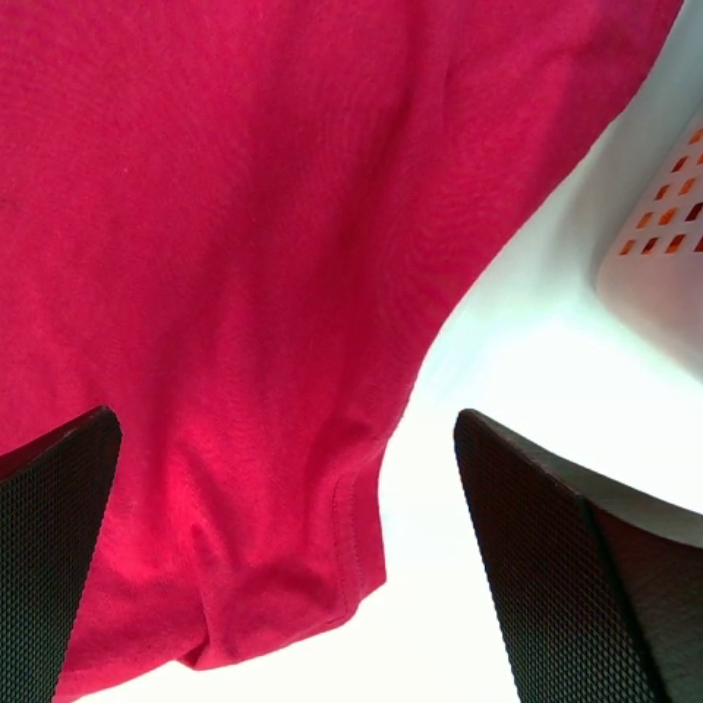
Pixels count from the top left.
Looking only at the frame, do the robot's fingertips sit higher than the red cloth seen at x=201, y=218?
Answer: no
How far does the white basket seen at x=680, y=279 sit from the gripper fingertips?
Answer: 11.6 cm
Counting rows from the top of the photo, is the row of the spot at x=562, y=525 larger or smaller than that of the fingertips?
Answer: larger
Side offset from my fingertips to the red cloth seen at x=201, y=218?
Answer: 2.8 cm left
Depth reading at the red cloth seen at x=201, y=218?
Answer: 18.6 cm
